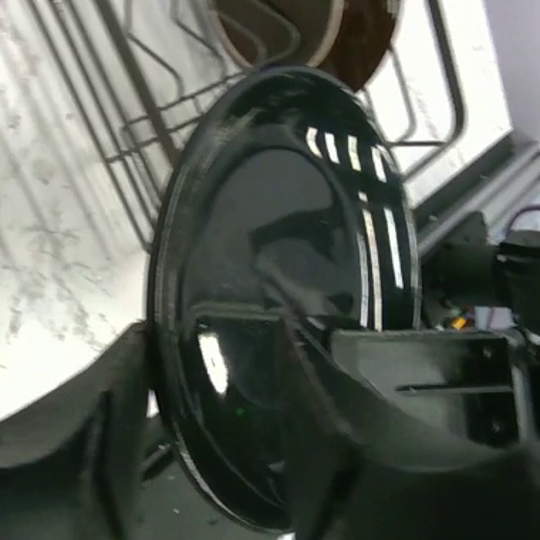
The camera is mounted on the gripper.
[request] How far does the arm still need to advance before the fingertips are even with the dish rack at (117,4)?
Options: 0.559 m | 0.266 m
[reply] 0.266 m
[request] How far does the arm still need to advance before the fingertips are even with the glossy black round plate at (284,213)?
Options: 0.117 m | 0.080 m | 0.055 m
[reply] 0.055 m
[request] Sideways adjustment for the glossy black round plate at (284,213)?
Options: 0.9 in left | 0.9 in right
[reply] 0.9 in right
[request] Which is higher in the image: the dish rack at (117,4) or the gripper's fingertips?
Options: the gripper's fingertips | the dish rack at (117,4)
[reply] the dish rack at (117,4)
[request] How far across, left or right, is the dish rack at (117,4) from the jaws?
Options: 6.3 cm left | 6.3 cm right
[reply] 6.3 cm left
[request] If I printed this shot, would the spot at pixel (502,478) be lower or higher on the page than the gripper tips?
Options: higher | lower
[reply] lower
